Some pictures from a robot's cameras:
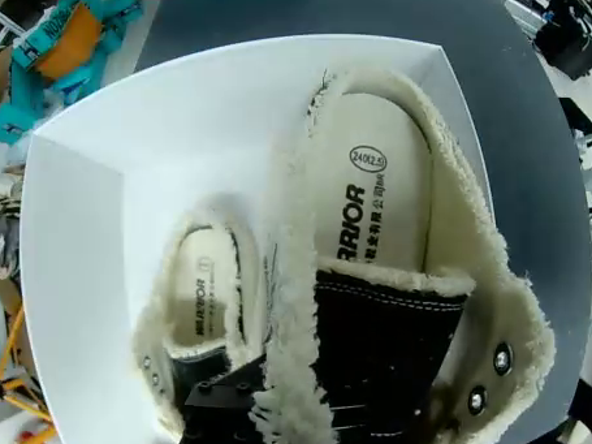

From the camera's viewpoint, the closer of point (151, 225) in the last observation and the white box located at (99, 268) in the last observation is the white box located at (99, 268) in the last observation.
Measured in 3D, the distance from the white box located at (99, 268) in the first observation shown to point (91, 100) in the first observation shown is 164 mm.
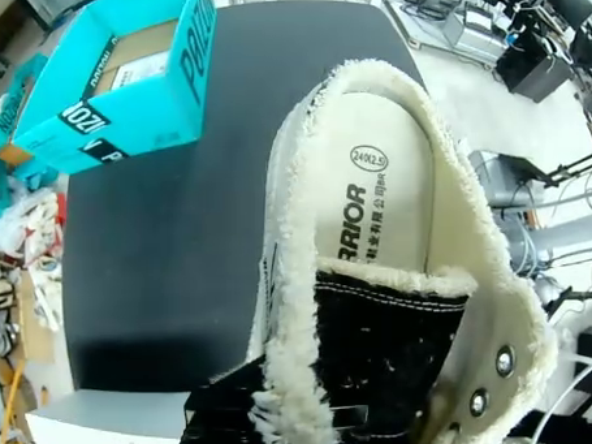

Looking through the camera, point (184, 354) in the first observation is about 174 mm away.
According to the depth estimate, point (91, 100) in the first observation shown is 136 mm from the camera.
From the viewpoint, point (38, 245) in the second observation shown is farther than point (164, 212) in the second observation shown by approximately 590 mm.
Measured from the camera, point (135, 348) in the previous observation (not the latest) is 161 mm away.
